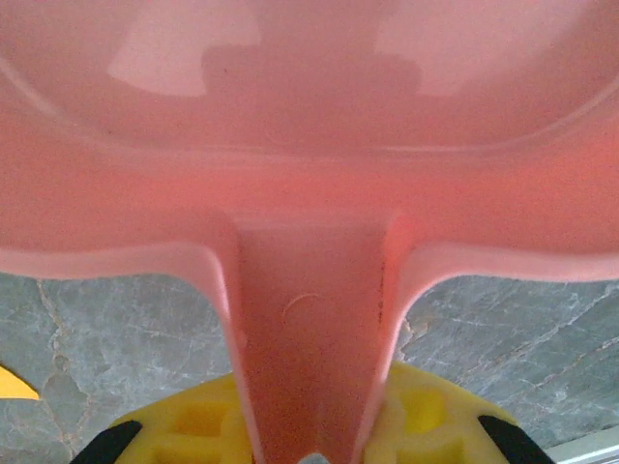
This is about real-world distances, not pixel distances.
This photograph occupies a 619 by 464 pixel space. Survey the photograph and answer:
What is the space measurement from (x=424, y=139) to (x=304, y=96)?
26 mm

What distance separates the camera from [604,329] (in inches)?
5.02

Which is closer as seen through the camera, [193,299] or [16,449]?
[193,299]

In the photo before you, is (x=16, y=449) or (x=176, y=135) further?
(x=16, y=449)

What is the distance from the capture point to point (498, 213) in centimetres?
6.3

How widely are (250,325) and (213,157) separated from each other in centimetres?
3.5

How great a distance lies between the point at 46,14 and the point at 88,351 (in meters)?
0.11

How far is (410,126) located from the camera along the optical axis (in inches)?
2.99

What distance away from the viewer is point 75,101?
0.07 m

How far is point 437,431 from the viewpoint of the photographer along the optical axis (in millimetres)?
60

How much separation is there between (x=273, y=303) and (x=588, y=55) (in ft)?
0.24

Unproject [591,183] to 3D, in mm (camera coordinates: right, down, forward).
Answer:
(49, -9, 65)

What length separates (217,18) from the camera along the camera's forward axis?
0.215 ft

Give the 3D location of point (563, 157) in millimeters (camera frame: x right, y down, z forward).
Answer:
(48, -14, 70)

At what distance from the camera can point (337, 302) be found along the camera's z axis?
0.06m

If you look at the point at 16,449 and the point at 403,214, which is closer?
the point at 403,214

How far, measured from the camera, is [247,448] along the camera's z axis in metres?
0.06

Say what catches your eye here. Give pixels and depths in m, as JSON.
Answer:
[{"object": "handle", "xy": [309, 349], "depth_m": 0.064}]
